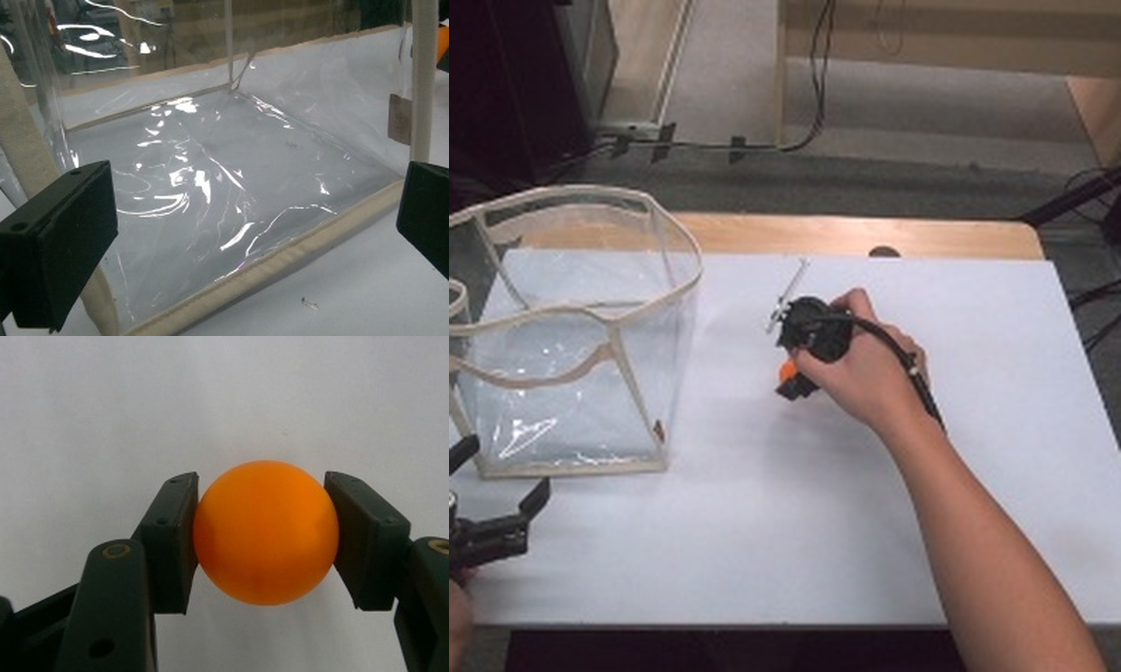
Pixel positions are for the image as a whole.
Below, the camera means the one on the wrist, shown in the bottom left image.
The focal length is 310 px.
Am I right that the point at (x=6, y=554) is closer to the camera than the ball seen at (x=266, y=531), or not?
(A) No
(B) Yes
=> A
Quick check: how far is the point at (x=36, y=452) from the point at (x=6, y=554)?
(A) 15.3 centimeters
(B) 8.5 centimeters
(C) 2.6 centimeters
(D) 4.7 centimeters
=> D
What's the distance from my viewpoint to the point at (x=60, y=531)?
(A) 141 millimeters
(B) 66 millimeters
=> A
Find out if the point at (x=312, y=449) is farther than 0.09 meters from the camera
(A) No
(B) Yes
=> B
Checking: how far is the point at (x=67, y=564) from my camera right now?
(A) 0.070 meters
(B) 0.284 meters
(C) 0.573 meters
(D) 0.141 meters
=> D
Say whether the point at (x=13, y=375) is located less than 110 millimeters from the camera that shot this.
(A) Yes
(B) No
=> B
